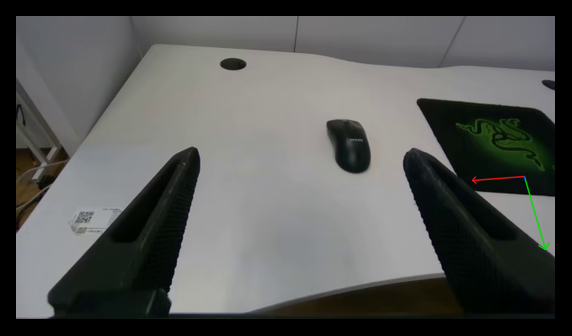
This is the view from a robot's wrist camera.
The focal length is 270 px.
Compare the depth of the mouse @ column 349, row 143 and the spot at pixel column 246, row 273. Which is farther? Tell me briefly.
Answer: the mouse @ column 349, row 143
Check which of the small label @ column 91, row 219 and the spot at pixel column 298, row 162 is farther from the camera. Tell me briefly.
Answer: The spot at pixel column 298, row 162 is the more distant one.
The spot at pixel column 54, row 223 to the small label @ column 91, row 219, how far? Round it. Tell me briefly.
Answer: ~4 cm
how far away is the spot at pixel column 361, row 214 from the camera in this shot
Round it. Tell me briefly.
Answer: Its depth is about 36 cm.
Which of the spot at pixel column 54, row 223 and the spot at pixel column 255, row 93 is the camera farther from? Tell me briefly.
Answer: My answer is the spot at pixel column 255, row 93.
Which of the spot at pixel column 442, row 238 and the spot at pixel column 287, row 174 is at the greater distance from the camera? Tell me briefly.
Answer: The spot at pixel column 287, row 174, by depth.
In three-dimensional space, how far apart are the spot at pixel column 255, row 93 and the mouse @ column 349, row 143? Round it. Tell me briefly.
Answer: Just about 23 cm.
